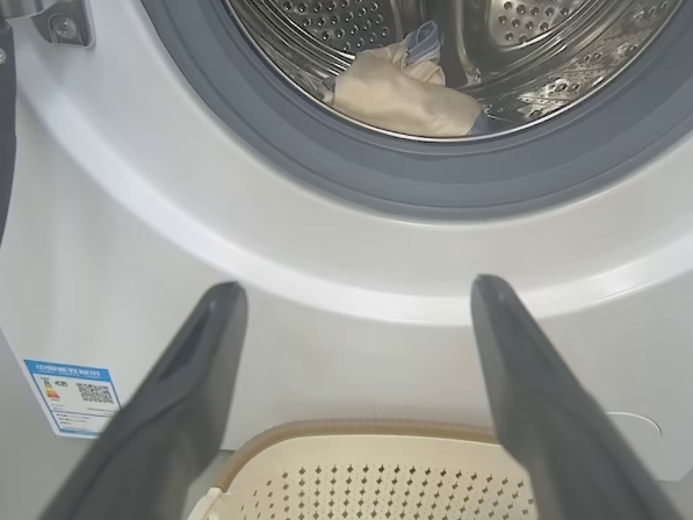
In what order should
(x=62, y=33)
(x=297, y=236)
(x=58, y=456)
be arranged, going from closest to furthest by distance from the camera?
(x=62, y=33)
(x=297, y=236)
(x=58, y=456)

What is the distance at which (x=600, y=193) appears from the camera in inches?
12.98

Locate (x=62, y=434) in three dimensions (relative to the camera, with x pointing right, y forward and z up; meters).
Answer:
(-0.238, 0.508, -0.146)

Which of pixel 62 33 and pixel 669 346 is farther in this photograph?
pixel 669 346

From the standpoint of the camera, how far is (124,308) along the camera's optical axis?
0.39m

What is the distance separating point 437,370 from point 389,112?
0.19 m

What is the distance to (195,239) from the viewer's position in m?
0.35

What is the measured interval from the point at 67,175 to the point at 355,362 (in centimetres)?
22.4

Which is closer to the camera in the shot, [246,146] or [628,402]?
[246,146]

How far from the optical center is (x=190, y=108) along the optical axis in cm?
30.2

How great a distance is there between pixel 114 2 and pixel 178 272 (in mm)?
163

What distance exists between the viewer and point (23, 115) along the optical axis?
29.4cm

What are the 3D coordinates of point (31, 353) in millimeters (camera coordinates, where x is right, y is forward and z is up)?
(-225, 429, -66)

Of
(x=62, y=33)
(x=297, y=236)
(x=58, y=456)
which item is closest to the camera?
(x=62, y=33)

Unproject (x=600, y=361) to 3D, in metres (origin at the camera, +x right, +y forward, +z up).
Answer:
(0.180, 0.408, -0.072)

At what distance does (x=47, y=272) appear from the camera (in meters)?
0.37

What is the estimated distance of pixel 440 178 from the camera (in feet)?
1.09

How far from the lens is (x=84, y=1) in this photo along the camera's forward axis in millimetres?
260

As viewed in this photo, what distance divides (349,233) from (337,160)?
2.12 inches

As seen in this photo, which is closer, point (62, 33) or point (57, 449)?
point (62, 33)

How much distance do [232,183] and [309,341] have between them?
0.421 ft

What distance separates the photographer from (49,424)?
545 millimetres

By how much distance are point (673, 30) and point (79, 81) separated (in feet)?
1.04
